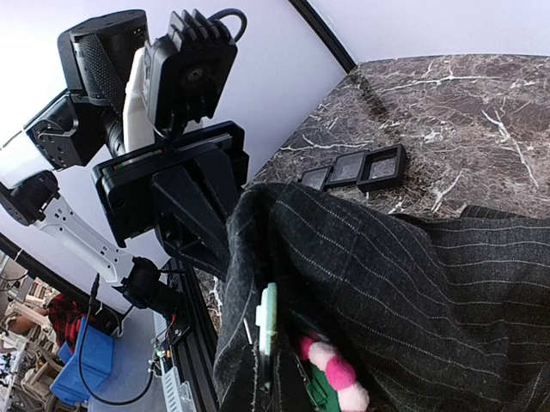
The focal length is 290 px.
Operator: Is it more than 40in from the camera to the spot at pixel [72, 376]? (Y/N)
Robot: N
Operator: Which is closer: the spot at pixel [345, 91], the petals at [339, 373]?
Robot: the petals at [339, 373]
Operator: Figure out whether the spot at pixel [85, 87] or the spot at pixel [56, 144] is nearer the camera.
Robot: the spot at pixel [85, 87]
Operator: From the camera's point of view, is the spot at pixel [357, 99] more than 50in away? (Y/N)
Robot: N
